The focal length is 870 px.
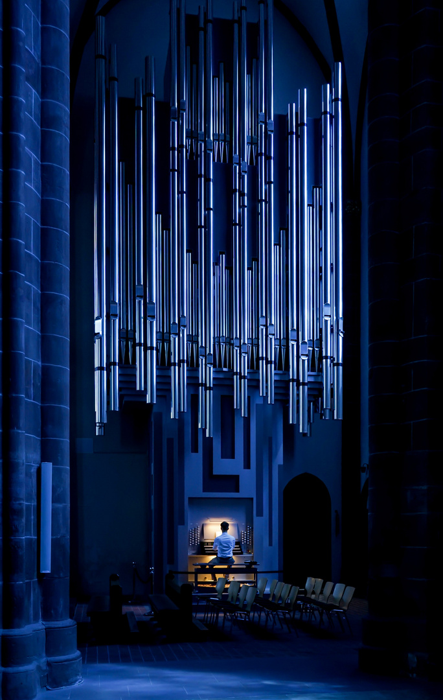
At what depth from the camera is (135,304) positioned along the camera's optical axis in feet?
58.1

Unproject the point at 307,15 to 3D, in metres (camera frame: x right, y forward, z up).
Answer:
(2.10, 21.39, 8.18)

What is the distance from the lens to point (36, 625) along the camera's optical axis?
8.83 meters

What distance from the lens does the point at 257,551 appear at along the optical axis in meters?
18.6

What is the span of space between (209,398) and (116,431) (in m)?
3.87

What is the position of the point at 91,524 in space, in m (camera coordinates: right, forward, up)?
(-2.97, 19.98, -3.98)

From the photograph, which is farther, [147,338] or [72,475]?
[72,475]

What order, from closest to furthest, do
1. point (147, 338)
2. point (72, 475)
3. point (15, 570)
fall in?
point (15, 570) → point (147, 338) → point (72, 475)

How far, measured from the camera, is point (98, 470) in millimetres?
20078

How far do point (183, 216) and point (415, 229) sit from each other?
26.7 ft

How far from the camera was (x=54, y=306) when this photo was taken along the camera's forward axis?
9.62 metres

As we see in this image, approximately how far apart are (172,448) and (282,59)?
402 inches

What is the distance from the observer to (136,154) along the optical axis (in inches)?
689

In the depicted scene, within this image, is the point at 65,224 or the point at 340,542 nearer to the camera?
the point at 65,224

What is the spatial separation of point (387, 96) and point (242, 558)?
1105 cm

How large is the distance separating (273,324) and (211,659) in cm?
829

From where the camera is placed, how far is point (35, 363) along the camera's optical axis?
927 cm

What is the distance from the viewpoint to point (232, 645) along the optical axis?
11.8 m

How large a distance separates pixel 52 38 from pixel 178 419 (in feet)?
32.5

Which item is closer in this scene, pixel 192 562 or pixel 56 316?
pixel 56 316

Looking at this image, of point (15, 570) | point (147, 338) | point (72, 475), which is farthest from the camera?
point (72, 475)

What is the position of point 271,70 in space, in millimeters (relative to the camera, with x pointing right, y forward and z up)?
(1022, 18000, 5751)

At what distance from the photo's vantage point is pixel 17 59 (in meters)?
8.90
